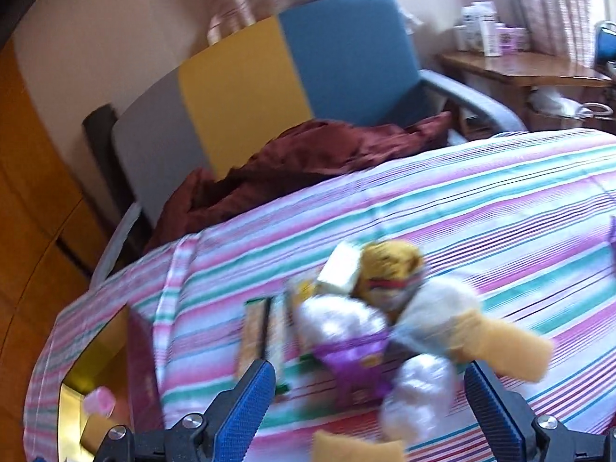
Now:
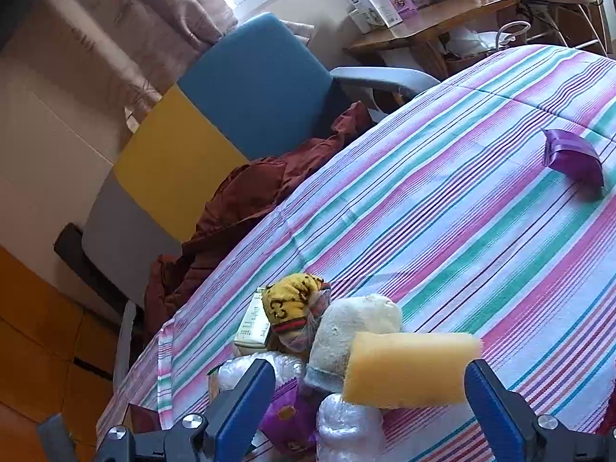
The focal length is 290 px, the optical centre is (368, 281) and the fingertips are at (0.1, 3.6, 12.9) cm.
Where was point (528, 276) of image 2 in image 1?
[573, 314]
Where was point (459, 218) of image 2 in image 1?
[532, 252]
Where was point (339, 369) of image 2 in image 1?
[434, 335]
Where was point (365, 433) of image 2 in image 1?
[444, 394]
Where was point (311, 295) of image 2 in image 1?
[415, 266]
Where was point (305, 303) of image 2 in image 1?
[408, 270]
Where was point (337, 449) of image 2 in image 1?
[419, 403]
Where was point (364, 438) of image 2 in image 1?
[442, 398]
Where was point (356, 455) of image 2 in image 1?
[431, 412]
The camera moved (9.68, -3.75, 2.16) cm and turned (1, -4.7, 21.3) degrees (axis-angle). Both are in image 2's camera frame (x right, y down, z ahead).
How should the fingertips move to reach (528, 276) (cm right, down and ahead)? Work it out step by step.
In image 1: (573, 314)
Lens distortion: too large to triangulate
Depth ~ 18.5 cm
Right of the camera ~ 11.4 cm
Down from the camera ~ -0.4 cm
Offset = (right, down, depth) - fingertips = (11.4, -0.4, 18.5) - (0.1, 3.6, 12.9) = (11.3, -4.0, 5.6) cm
Between the fingers? no
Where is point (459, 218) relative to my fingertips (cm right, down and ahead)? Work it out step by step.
In image 1: (532, 252)
Lens distortion: too large to triangulate
Depth ~ 24.3 cm
Right of the camera ~ 8.0 cm
Down from the camera ~ -5.6 cm
Offset = (right, down, depth) - fingertips = (8.0, -5.6, 24.3) - (0.1, 3.6, 12.9) = (7.9, -9.2, 11.4) cm
Between the fingers? no
